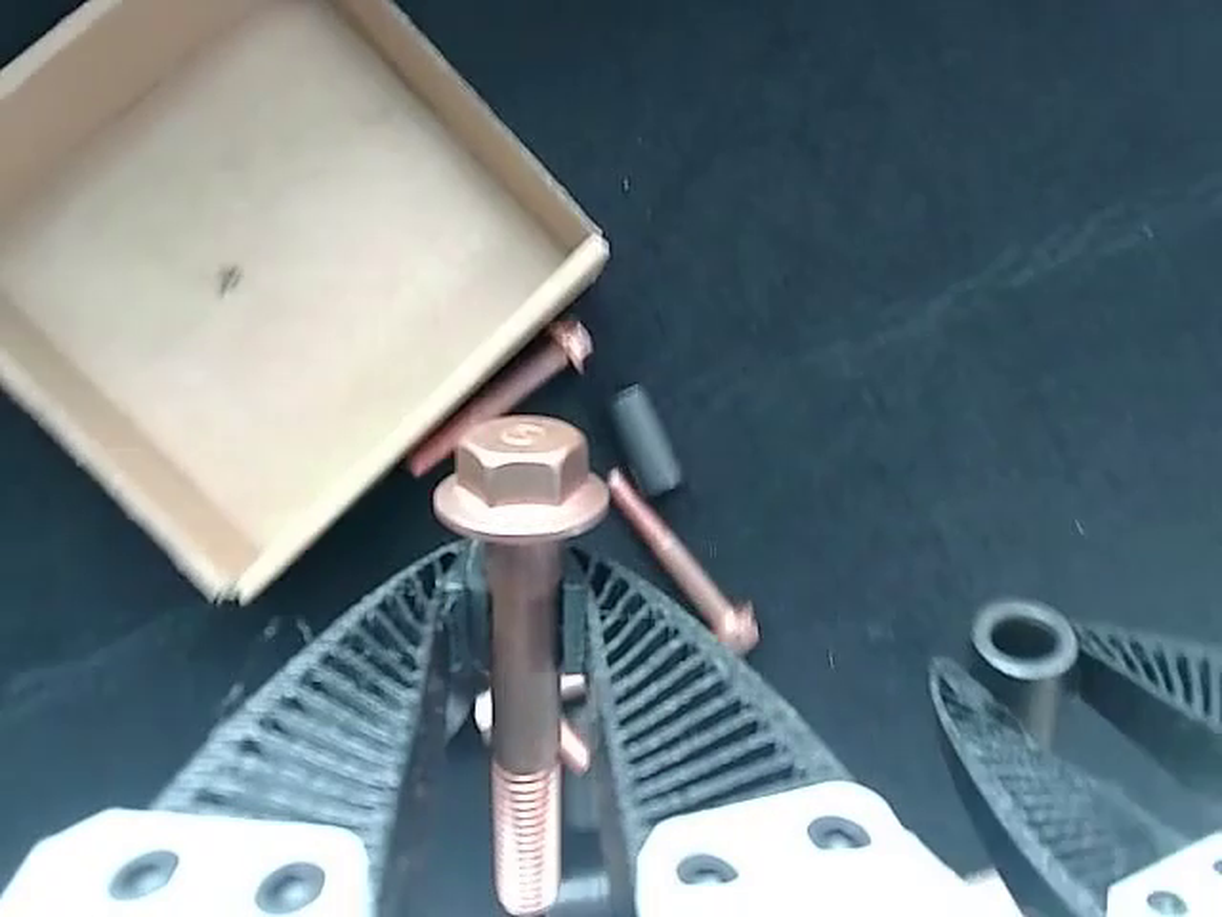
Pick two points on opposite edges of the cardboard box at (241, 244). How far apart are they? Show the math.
Actual size: about 16.4 cm
Endpoints: (43, 425), (444, 60)
Apparent size = sqrt((444 - 43)^2 + (425 - 60)^2) = 542 px
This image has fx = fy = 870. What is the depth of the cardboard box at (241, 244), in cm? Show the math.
Depth = focal length * actual size / apparent size = 870 * 16.4 / 542 = 26.3 cm
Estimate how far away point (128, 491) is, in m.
0.26
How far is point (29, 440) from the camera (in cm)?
27.1
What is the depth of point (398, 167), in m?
0.28
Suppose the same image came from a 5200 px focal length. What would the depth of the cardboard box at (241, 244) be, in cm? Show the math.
Depth = focal length * actual size / apparent size = 5200 * 16.4 / 542 = 157.3 cm
